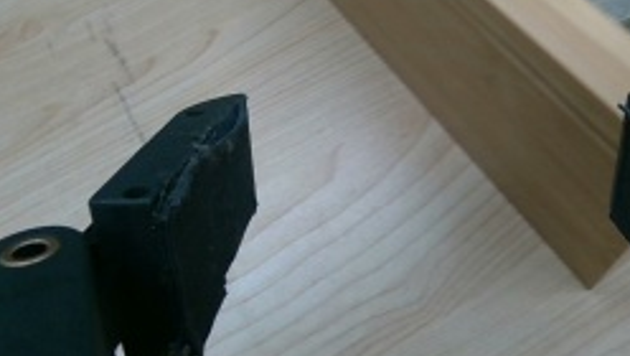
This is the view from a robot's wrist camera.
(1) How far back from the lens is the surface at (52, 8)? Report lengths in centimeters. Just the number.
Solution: 30.9
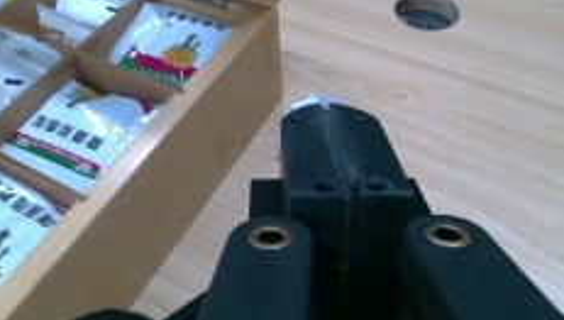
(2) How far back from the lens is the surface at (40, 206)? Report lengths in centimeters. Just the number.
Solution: 22.8
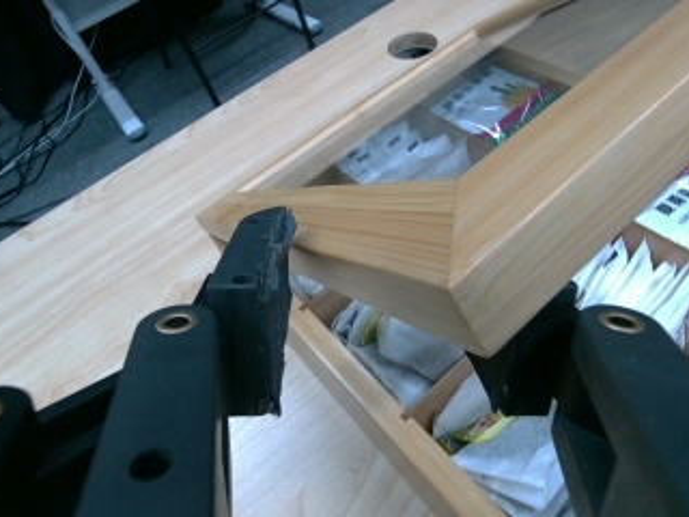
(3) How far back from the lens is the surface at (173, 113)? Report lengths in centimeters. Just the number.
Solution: 168.1
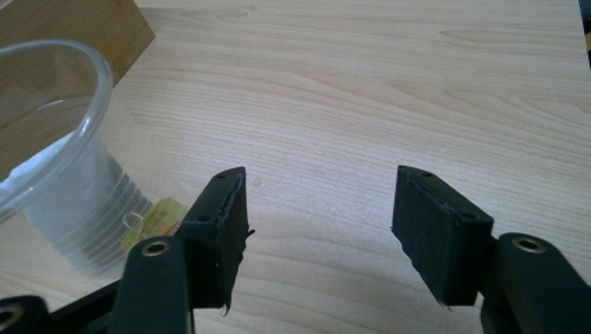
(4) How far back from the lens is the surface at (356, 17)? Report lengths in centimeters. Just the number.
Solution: 23.1
